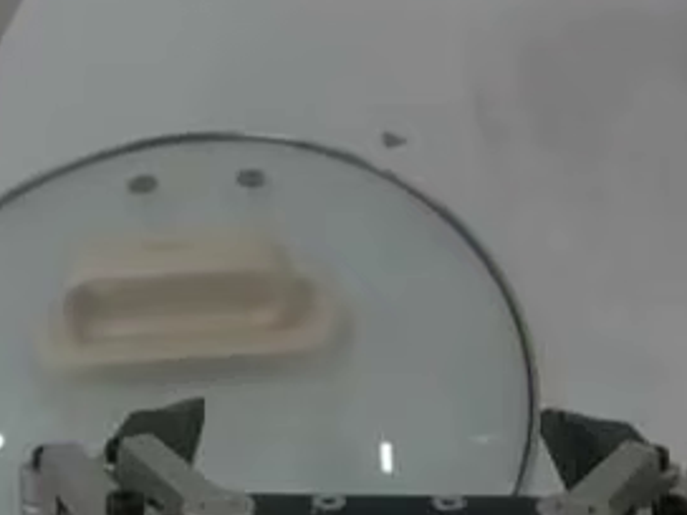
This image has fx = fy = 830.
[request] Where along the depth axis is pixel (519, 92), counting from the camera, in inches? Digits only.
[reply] 18.9
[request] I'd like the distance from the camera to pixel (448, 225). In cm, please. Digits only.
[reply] 40.6
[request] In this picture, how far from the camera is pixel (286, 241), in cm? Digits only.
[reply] 39.4
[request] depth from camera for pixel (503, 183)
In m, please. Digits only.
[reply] 0.431
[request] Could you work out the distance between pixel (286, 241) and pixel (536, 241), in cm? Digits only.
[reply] 12.1
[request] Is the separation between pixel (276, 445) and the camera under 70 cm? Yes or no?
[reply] Yes.
